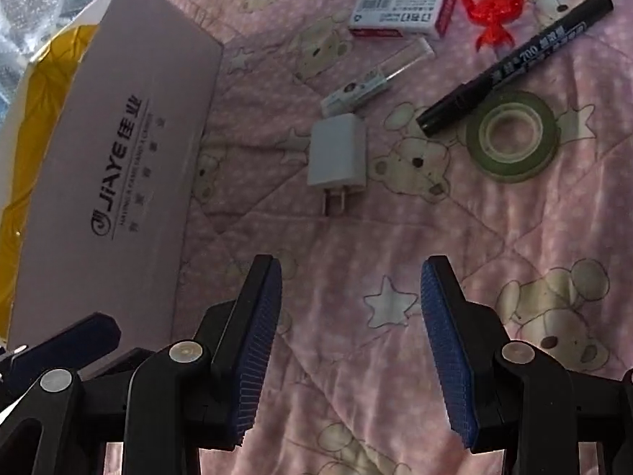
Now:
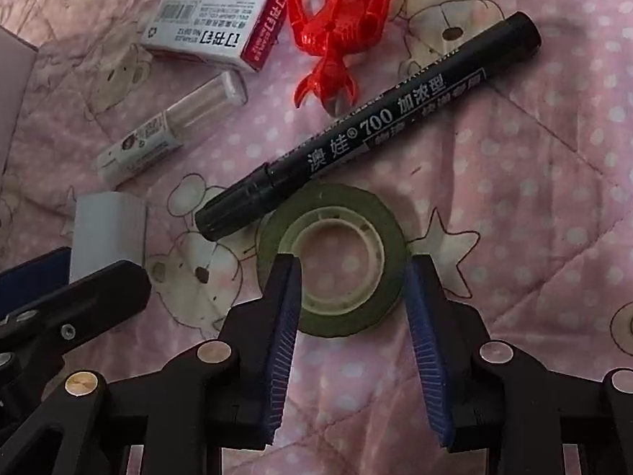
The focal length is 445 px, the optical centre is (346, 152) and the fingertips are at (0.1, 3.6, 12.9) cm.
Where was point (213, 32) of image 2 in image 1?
[410, 14]
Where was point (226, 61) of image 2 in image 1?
[420, 32]
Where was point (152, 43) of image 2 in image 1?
[359, 25]
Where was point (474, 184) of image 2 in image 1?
[587, 83]
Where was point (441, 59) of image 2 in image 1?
[560, 18]
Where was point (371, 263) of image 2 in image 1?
[534, 132]
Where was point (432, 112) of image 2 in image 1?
[558, 48]
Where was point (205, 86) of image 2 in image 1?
[408, 48]
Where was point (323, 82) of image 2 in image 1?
[493, 36]
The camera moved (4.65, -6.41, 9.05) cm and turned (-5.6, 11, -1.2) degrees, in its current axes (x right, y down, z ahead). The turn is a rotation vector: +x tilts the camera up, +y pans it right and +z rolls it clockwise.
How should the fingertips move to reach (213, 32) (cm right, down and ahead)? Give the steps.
Same point in image 1: (410, 14)
Lens distortion: too large to triangulate
Depth ~ 17.5 cm
Right of the camera ~ -5.5 cm
Down from the camera ~ -5.0 cm
Offset = (right, down, depth) - fingertips = (-5.5, -5.0, 17.5) - (0.1, 3.6, 12.9) = (-5.6, -8.6, 4.6) cm
If I closed now, would that point be between the fingertips? no
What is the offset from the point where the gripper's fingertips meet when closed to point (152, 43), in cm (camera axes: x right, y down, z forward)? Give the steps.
Same point in image 1: (359, 25)
Lens distortion: too large to triangulate
Depth ~ 19.0 cm
Right of the camera ~ -9.1 cm
Down from the camera ~ -5.1 cm
Offset = (right, down, depth) - fingertips = (-9.1, -5.1, 19.0) - (0.1, 3.6, 12.9) = (-9.2, -8.7, 6.1) cm
If I closed now, would that point be between the fingertips? no
